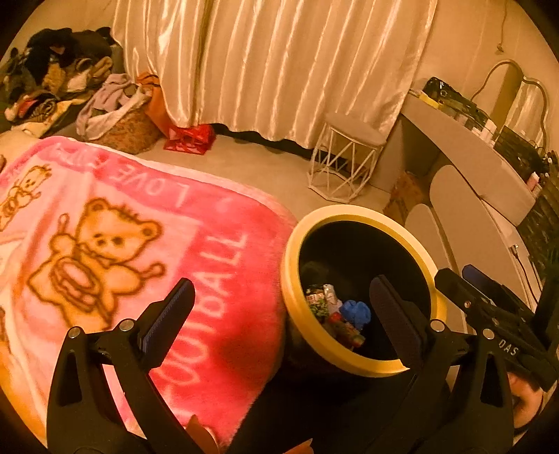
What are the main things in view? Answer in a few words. Bed, blanket, curtain, stool, bin, clothes, gripper
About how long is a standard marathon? A standard marathon is about 42 kilometers long.
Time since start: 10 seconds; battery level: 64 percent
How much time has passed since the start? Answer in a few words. 10 seconds
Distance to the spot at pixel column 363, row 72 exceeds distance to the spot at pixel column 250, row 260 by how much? Around 69.0 cm.
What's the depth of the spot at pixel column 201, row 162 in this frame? Around 123.5 cm.
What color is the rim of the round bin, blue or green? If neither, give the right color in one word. Yellow
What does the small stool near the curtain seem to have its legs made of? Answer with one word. Metal
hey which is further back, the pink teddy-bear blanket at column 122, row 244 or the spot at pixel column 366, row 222 The spot at pixel column 366, row 222.
